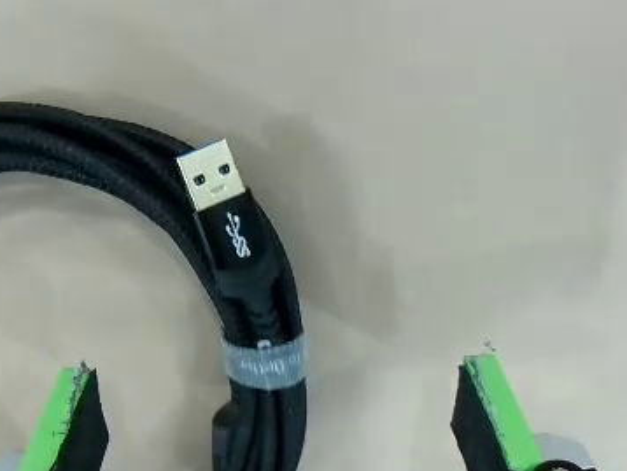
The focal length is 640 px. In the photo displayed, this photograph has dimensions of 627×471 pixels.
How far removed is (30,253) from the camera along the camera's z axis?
152mm

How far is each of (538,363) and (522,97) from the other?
0.251ft

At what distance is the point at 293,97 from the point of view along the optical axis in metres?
0.148

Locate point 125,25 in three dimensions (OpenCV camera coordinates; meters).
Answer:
(-0.044, -0.050, 0.140)

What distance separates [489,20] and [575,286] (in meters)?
0.077

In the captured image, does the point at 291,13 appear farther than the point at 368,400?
No

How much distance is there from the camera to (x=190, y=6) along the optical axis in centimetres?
14.0

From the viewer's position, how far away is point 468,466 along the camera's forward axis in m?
0.128

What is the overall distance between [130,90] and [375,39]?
60 mm

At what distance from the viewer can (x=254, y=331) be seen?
142mm

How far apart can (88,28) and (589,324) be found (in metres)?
0.158

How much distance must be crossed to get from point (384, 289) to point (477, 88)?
0.057 meters

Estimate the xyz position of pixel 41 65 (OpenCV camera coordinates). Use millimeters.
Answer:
(-66, -41, 140)

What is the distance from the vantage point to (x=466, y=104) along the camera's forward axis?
15.3 centimetres

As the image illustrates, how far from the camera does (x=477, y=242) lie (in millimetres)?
163

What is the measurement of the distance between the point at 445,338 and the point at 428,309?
0.035ft

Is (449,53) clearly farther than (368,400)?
No

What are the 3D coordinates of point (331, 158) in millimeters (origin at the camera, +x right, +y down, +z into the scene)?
(5, -19, 153)

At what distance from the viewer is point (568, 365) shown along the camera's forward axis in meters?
0.177

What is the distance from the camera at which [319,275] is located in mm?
161

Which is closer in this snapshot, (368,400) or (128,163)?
(128,163)
